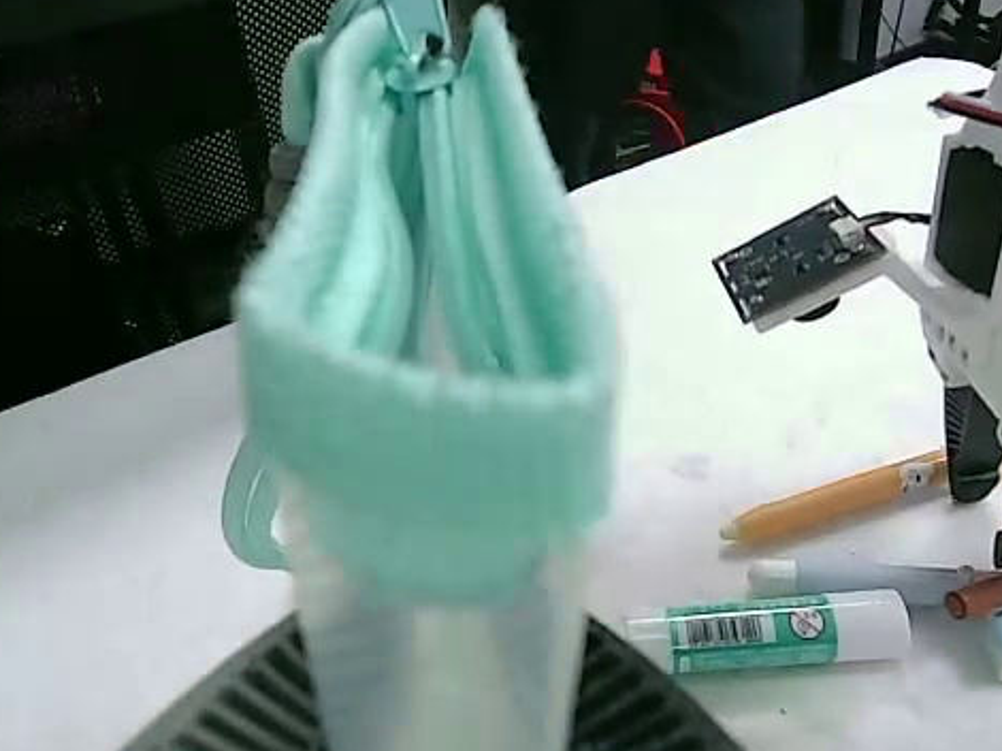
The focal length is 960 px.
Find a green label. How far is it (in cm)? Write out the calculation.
Pixel: (757, 634)
Opposite edges: (670, 641), (834, 628)
Size in the image = √((834 − 670)² + (641 − 628)²) = 165 px
Physical size ≈ 4.7 cm
Depth = focal length × physical size ÷ size in the image = 960 × 4.7 ÷ 165 = 27.3 cm
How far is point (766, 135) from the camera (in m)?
0.582
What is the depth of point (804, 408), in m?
0.376
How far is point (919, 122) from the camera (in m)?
0.572
